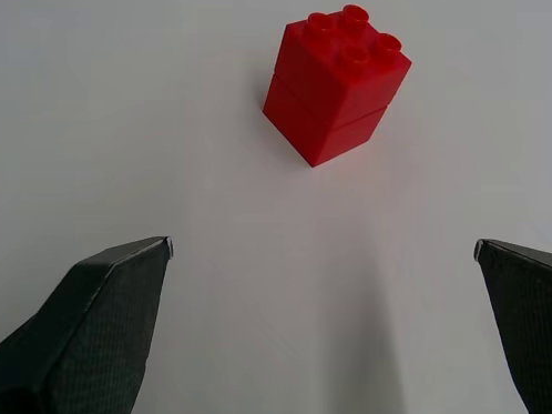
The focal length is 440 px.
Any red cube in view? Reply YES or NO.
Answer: YES
